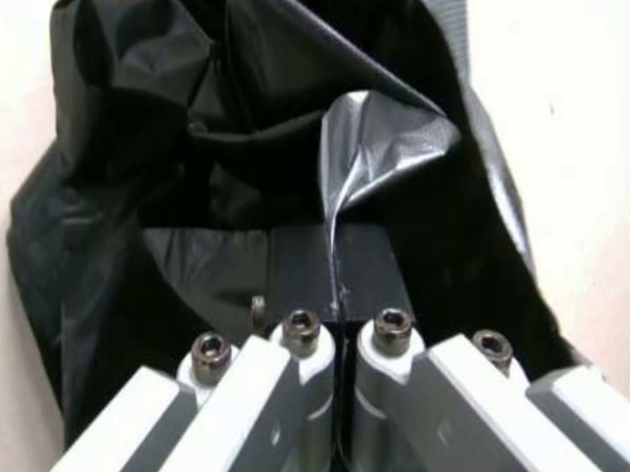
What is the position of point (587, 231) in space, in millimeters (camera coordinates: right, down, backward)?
(331, -5, -568)

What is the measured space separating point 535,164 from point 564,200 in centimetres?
6.0

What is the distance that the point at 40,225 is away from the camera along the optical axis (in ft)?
0.737

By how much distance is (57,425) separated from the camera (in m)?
0.243

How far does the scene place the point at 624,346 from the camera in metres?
0.595

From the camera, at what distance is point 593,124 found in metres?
0.592

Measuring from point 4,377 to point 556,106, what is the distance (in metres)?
0.584

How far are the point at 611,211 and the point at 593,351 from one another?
0.471ft

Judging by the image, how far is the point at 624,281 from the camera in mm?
605

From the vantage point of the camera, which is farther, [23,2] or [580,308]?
[580,308]

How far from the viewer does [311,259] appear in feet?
0.424

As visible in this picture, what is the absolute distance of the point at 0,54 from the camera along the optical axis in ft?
0.777

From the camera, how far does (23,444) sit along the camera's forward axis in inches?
9.28

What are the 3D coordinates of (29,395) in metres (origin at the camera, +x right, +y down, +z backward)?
(-0.157, 0.066, -0.237)

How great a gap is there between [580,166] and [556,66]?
0.097 m

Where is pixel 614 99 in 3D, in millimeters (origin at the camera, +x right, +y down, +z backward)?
(405, -140, -626)

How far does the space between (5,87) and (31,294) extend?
93mm

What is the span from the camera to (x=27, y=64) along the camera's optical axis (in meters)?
0.244

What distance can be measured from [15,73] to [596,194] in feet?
2.061
